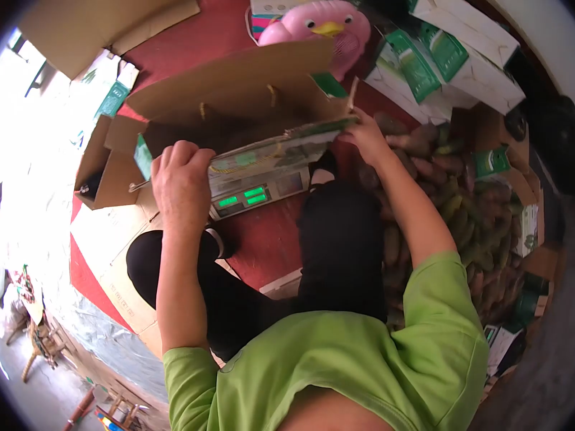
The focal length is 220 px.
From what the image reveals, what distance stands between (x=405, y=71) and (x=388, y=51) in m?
0.109

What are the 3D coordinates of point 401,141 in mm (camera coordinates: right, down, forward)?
(395, -260, 662)

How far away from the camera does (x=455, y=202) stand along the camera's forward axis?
0.639m

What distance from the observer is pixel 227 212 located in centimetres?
68.0

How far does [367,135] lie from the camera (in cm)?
35.3

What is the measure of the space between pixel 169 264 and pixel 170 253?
16 millimetres

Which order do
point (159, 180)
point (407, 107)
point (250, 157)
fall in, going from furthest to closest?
point (407, 107) → point (250, 157) → point (159, 180)

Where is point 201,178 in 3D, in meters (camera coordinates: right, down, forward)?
(-0.099, -0.042, 0.237)

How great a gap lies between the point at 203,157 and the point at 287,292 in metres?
0.428

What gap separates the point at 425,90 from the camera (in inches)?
19.77

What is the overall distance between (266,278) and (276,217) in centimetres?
21.5

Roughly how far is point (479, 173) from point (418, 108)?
0.384 m

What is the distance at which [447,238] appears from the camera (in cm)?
27.2

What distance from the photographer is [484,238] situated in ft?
1.827

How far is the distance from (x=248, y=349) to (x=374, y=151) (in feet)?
1.238

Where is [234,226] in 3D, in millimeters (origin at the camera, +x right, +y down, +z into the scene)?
(-174, 36, 712)

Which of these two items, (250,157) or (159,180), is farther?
(250,157)

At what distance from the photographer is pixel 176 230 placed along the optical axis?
0.786 feet

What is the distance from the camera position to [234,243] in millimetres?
720

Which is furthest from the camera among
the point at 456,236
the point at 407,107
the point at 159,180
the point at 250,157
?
the point at 407,107

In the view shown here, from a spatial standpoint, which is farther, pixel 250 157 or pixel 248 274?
pixel 248 274

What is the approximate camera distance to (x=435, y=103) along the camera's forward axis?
1.820 ft
